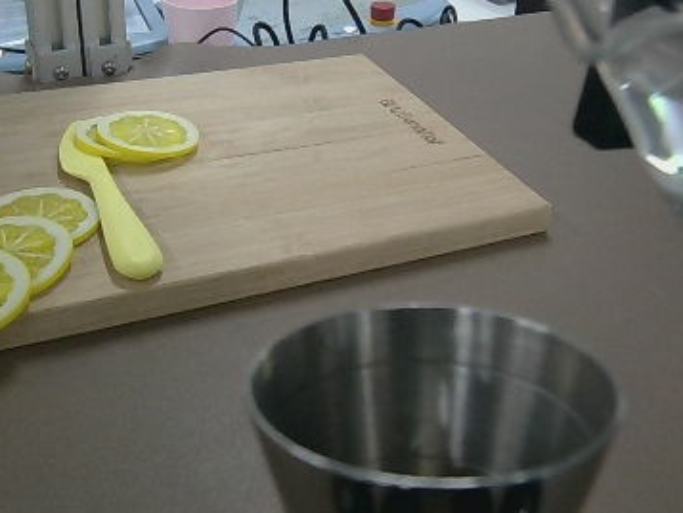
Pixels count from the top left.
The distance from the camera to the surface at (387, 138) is 21.0 in.
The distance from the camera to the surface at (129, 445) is 13.4 in.
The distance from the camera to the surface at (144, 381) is 14.5 in.
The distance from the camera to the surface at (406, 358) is 5.3 in.
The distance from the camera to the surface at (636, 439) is 13.9 in.
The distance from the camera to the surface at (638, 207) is 20.1 in.
